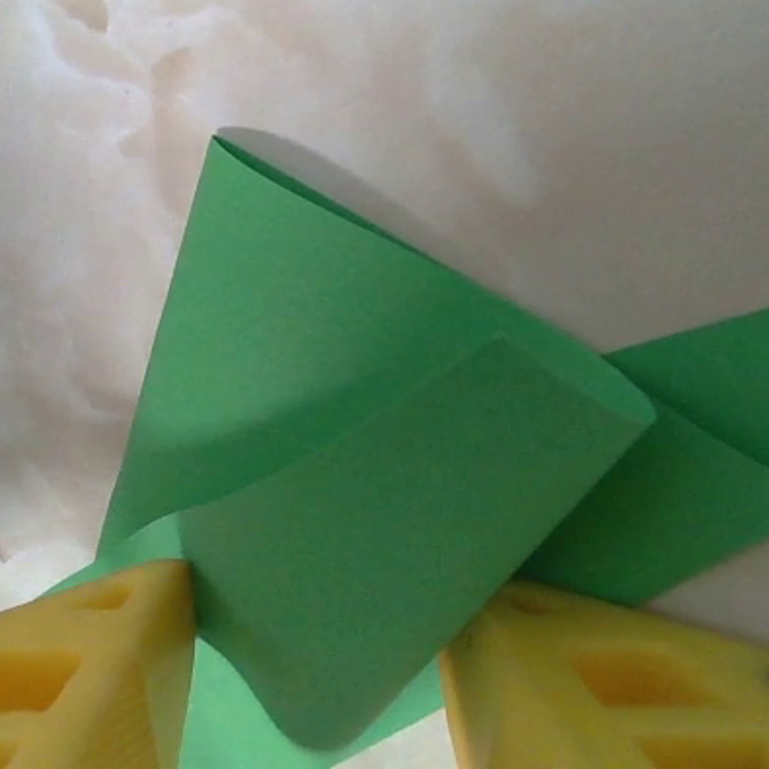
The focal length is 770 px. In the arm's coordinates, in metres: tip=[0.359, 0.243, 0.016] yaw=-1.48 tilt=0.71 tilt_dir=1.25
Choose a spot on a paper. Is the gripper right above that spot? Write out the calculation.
Paper: at (366, 439)
Spot straight below the gripper: (336, 599)
Error right in the image ≈ 0.009 m
Error up in the image ≈ 0.024 m
Image right, in the arm's axes = (cos(yaw), sin(yaw)) = (cos(-1.48), sin(-1.48)) = (0.091, -0.996)
Image up, in the arm's axes = (-sin(yaw), cos(yaw)) = (0.996, 0.091)
Move = error right · image right + error up · image up = 0.009 · (0.091, -0.996) + 0.024 · (0.996, 0.091) = (0.025, -0.007) m
Target = tip + move = (0.359, 0.243) + (0.025, -0.007) = (0.384, 0.236) m
Length of the move = √(0.025² + (-0.007)²) = 0.026 m
Lined up (within 0.02 m)? 0.026 ≥ 0.02, so no
